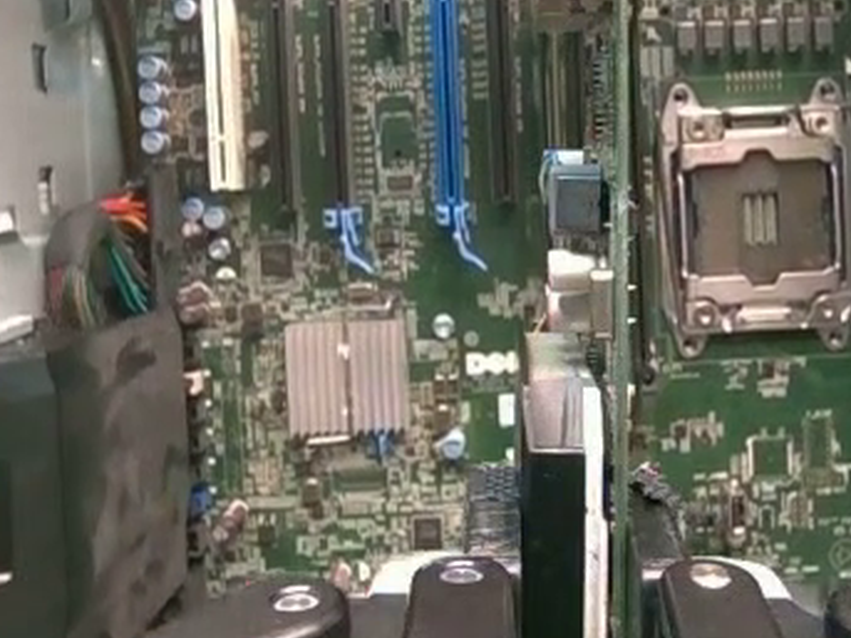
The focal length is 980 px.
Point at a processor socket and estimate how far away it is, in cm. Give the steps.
Position in the image: (757, 177)
Endpoints: (752, 106), (764, 332)
Apparent span = √((764 − 752)² + (332 − 106)²) = 226 px
Real span ≈ 8.5 cm
Depth = focal length × real span / apparent span = 980 × 8.5 / 226 = 36.9 cm
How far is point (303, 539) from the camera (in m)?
0.371
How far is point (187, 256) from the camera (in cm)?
36.4
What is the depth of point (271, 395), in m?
0.368
